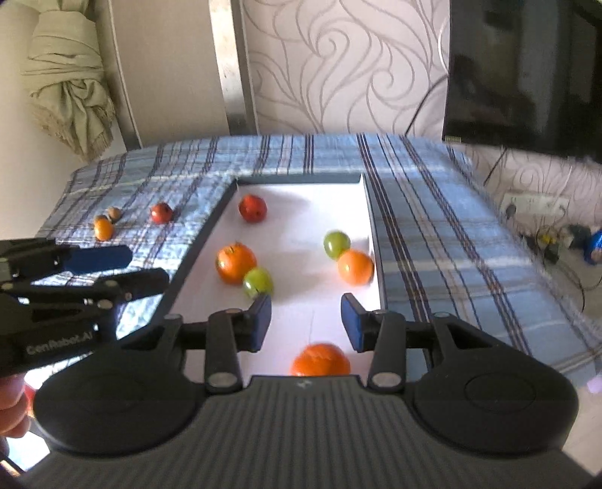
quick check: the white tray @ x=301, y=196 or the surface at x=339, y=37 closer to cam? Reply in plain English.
Of the white tray @ x=301, y=196 and the surface at x=339, y=37, the shallower in depth is the white tray @ x=301, y=196.
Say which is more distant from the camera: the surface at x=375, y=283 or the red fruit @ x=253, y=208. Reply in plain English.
Ranking the surface at x=375, y=283 and the red fruit @ x=253, y=208 by depth, the farther comes out as the red fruit @ x=253, y=208.
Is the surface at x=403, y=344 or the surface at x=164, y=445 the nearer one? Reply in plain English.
Checking the surface at x=403, y=344 against the surface at x=164, y=445, the one with less depth is the surface at x=164, y=445.
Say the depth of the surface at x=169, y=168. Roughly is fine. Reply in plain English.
From where the picture was taken, the surface at x=169, y=168 is about 505 mm away.
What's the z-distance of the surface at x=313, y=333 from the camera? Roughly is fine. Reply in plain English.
From the viewpoint of this photo, the surface at x=313, y=333 is 215 mm away.
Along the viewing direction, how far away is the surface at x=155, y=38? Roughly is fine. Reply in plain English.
The surface at x=155, y=38 lies at roughly 479 mm from the camera.
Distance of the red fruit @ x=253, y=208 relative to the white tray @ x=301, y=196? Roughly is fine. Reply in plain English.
distance from the white tray @ x=301, y=196 to the red fruit @ x=253, y=208 is roughly 68 mm
